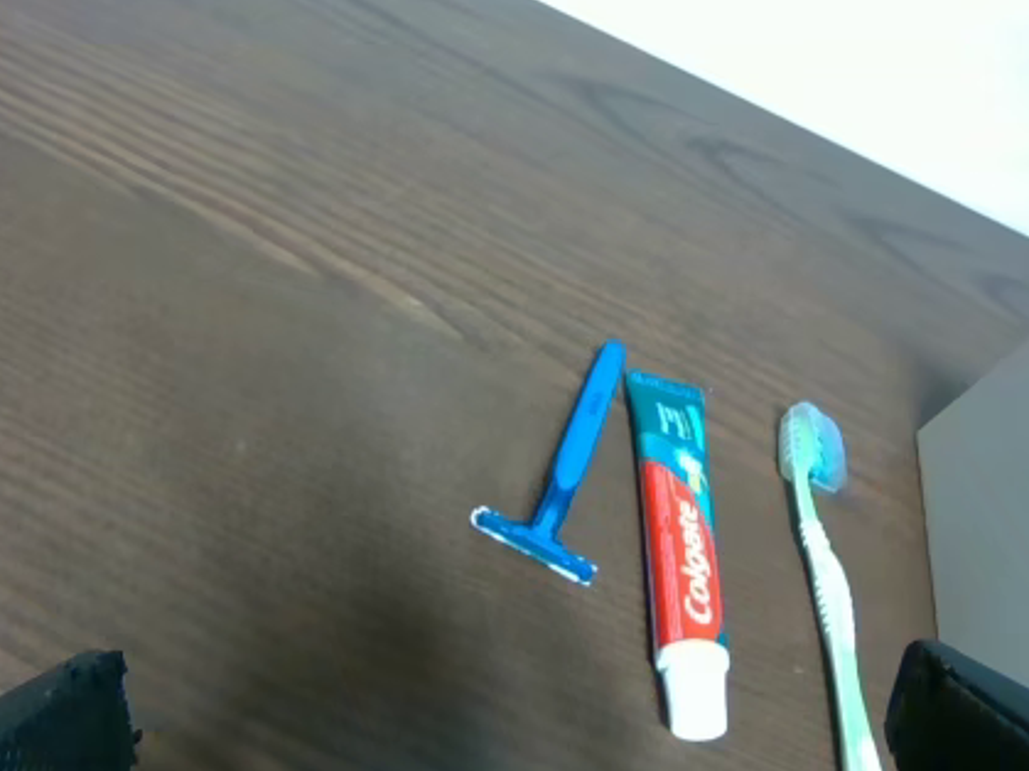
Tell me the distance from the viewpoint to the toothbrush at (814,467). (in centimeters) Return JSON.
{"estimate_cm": 32.4}
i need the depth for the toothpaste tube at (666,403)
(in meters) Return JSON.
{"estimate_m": 0.316}
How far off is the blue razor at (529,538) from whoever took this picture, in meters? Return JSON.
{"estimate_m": 0.261}
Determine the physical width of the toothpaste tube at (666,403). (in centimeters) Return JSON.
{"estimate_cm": 2.1}
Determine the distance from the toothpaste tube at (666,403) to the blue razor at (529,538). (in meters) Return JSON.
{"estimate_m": 0.091}
